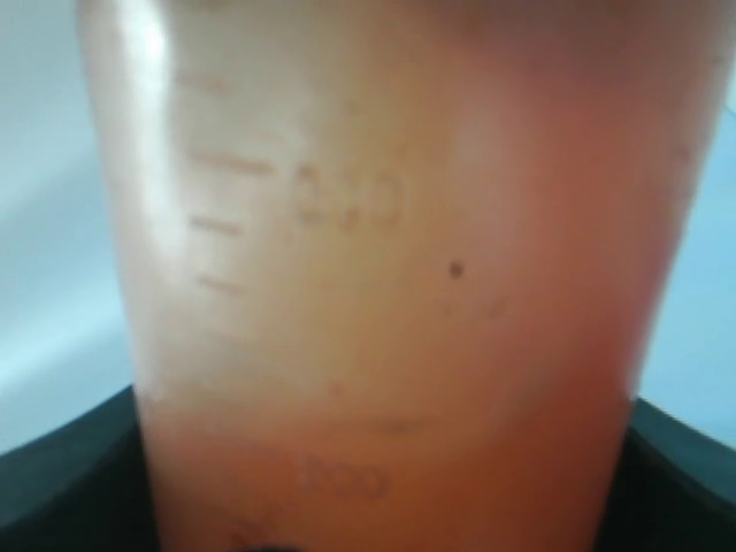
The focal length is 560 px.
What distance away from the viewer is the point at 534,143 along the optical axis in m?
0.061

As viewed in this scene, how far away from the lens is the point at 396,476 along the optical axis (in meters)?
0.069

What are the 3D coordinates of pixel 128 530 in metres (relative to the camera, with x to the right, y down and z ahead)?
(-0.033, 0.039, 0.080)

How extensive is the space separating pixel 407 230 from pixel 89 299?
45.4 centimetres

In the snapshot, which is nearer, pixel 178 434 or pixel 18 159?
pixel 178 434

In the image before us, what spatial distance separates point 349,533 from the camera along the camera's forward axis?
7.2cm

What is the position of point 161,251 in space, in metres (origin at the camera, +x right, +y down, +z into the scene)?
(-0.025, 0.000, 0.069)

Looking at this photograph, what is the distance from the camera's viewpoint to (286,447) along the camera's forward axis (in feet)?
0.229

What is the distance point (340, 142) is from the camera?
5.8 cm

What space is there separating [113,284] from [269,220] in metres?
0.436

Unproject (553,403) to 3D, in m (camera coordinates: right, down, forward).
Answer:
(0.024, 0.019, 0.073)

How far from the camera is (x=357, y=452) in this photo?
6.8 centimetres

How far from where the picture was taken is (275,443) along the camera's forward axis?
7.0 centimetres

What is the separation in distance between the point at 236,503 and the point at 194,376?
18mm

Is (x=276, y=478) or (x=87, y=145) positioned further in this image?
(x=87, y=145)

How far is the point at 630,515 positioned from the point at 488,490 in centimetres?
2.4

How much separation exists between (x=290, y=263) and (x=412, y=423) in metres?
0.024

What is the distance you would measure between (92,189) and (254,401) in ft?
1.365

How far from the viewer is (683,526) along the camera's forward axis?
0.230 ft

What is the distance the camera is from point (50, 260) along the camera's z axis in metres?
0.439
